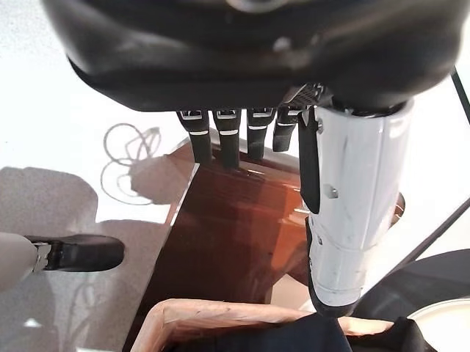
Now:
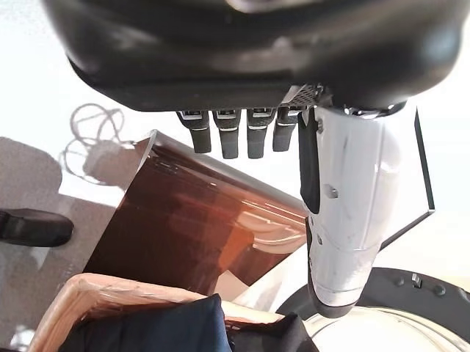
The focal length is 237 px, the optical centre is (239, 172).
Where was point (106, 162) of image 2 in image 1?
[145, 178]
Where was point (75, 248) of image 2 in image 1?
[129, 268]
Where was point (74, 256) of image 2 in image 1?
[130, 276]
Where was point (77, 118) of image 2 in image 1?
[110, 139]
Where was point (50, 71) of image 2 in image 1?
[80, 96]
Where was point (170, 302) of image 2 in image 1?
[264, 323]
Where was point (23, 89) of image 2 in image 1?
[57, 117]
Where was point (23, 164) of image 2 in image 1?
[69, 191]
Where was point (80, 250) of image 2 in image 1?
[134, 270]
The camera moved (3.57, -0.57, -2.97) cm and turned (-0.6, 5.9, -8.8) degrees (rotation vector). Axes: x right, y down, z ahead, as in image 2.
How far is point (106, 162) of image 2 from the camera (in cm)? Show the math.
In image 1: (145, 178)
Lens distortion: small
Without the rotation = (145, 178) rotated by (0.6, -5.9, 8.8) degrees = (116, 159)
Parallax in x = 116 − 106 = 10 px
Pixels from centre = 116 − 239 = -123 px
Depth = (focal length × move right − pixels from centre × move ahead) / parallax = (237 × 3.57 − (-123) × (-2.97)) / 10 = (846.09 − 365.31) / 10 = 480.78 / 10 = 48.1 cm
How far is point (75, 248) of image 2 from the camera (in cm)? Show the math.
In image 1: (129, 268)
Lens distortion: small
Without the rotation = (129, 268) rotated by (0.6, -5.9, 8.8) degrees = (84, 250)
Parallax in x = 84 − 75 = 9 px, too small to triangulate
Depth ≈ 44.9 cm
